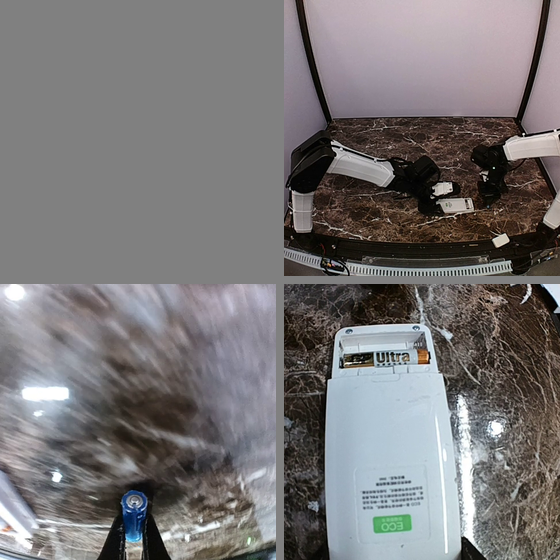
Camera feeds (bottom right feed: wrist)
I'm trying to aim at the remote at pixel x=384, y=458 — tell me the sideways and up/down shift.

0.5cm left; 4.2cm up

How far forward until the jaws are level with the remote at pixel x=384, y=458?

1.3cm

